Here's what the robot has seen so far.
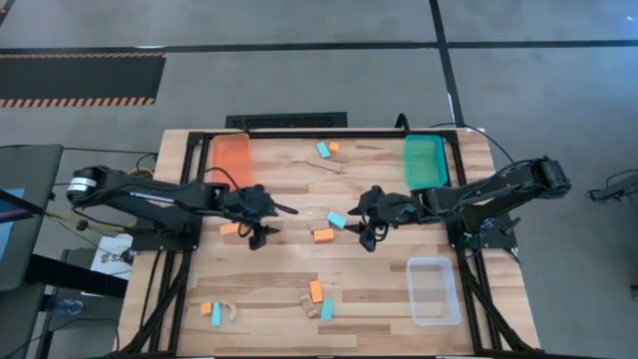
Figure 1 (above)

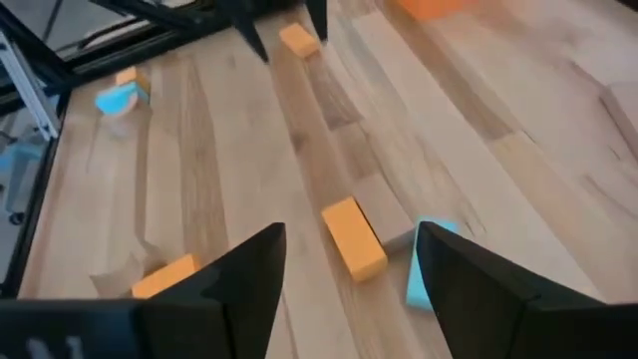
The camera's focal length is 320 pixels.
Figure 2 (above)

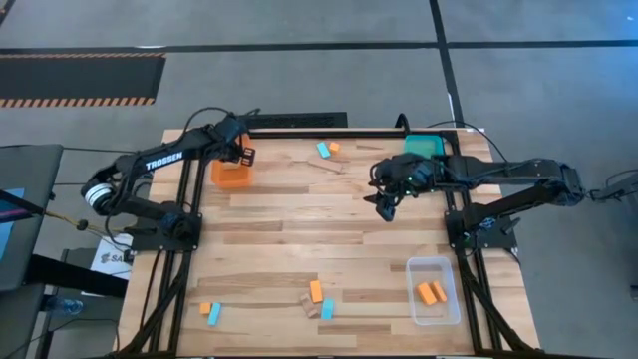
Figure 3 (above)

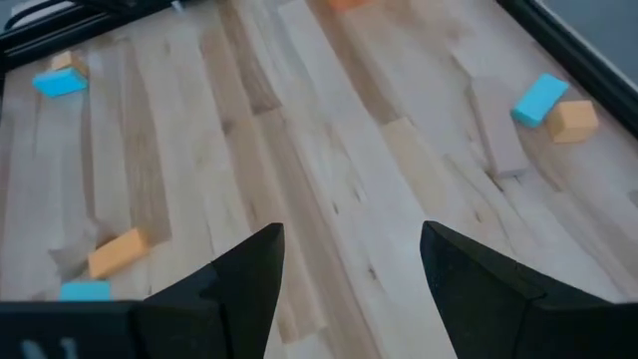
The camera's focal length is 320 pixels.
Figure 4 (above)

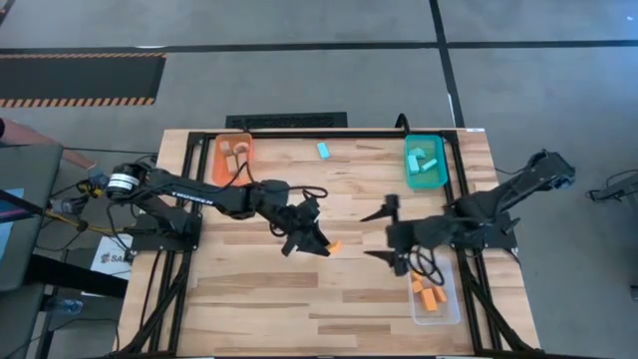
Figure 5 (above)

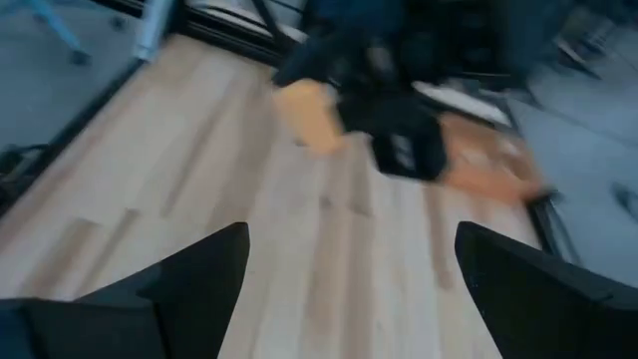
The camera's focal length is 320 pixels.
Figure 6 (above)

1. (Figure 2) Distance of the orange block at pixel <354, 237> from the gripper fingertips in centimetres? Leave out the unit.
14.7
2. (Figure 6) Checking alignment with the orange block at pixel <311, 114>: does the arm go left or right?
left
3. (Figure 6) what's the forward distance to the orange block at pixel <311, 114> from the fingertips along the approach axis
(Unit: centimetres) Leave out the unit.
6.8
